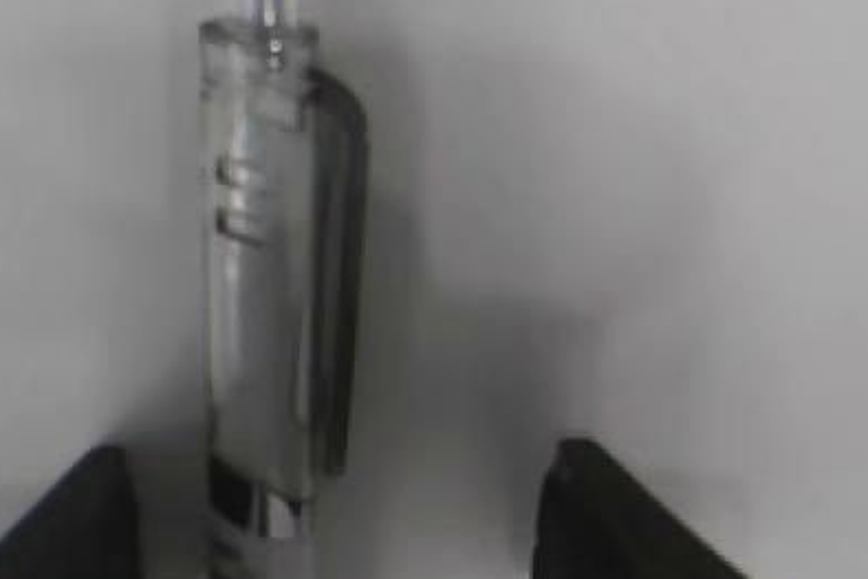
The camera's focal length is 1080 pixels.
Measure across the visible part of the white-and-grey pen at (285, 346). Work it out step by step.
Real size ≈ 1.5 cm
Edge pixels: (211, 348), (354, 346)
Apparent size = √((354 − 211)² + (348 − 346)²) = 143 px
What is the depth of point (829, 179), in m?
0.11
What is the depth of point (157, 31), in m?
0.10
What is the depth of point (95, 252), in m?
0.11
